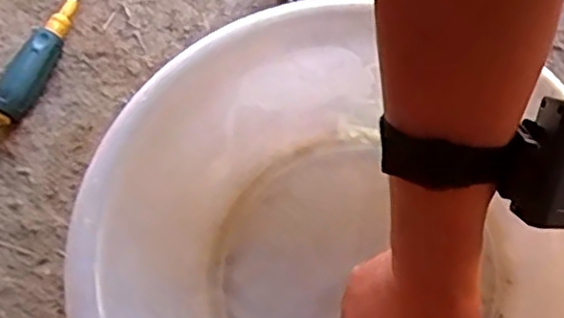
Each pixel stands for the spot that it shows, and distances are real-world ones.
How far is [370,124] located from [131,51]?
0.754ft

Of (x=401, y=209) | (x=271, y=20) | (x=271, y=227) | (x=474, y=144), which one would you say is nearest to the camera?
(x=474, y=144)

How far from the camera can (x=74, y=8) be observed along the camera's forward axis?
2.121ft

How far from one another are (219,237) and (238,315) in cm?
6.4

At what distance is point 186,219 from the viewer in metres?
0.513

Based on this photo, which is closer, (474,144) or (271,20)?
(474,144)

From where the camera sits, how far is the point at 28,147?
1.969ft

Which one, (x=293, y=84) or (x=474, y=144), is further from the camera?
(x=293, y=84)

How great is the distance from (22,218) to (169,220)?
0.148 meters

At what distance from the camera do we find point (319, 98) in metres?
0.526

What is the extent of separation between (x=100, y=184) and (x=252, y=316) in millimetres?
150

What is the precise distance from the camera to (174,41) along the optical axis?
2.051ft

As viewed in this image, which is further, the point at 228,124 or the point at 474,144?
the point at 228,124

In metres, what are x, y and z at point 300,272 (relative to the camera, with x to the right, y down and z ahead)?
(0.015, 0.089, 0.520)

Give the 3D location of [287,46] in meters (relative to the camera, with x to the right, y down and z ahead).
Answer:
(0.005, -0.080, 0.488)

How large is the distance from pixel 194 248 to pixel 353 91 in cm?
17.3

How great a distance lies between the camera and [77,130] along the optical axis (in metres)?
0.595

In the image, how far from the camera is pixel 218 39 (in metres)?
0.488

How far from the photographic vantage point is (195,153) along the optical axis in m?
0.499

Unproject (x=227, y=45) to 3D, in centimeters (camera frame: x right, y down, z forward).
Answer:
(-3.7, -7.9, 48.6)

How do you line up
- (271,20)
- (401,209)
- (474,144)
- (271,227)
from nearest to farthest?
(474,144), (401,209), (271,20), (271,227)

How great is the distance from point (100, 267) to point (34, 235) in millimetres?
158

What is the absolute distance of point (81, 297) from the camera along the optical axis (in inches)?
16.51
